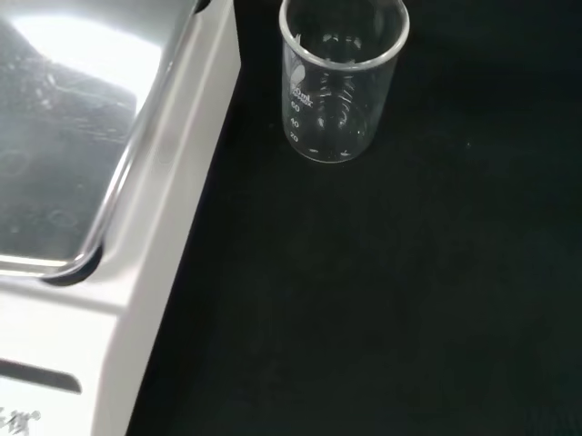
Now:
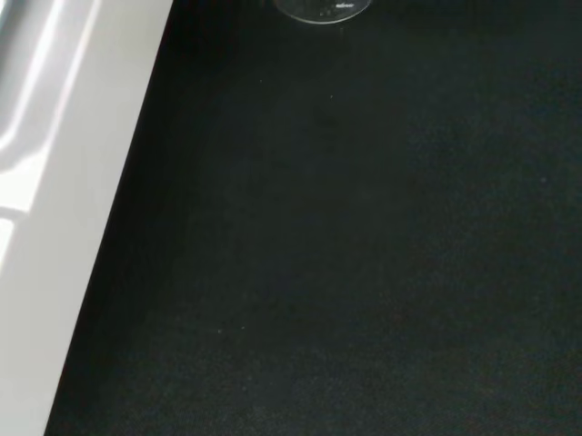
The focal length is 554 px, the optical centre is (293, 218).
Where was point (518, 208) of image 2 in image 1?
[480, 309]
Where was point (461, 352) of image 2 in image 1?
[441, 424]
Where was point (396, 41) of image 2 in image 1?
[383, 178]
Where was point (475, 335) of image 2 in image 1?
[451, 410]
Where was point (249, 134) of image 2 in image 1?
[272, 246]
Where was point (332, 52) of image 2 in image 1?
[335, 184]
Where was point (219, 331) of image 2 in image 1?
[248, 406]
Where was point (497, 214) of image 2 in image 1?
[465, 313]
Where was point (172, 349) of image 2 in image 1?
[210, 421]
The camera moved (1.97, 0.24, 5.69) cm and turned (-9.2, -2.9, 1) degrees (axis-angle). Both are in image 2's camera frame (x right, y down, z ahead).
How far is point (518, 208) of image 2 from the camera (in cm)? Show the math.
In image 1: (480, 309)
Lens distortion: small
With the camera's turn undone = (480, 309) rotated by (9.2, 2.9, -1) degrees = (510, 217)
Disparity in y = 217 - 208 = 9 px, too small to triangulate
Depth ≈ 19.7 cm
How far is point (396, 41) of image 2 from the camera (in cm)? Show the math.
In image 1: (383, 178)
Lens distortion: small
With the camera's turn undone = (383, 178) rotated by (9.2, 2.9, -1) degrees = (413, 84)
Disparity in y = 84 - 41 = 43 px
Pixels from centre = 84 - 218 = -134 px
Depth = (focal length * move down - pixels from centre * move ahead) / disparity = (554 * 0.24 - (-134) * 5.69) / 43 = (132.96 - (-762.46)) / 43 = 895.42 / 43 = 20.8 cm
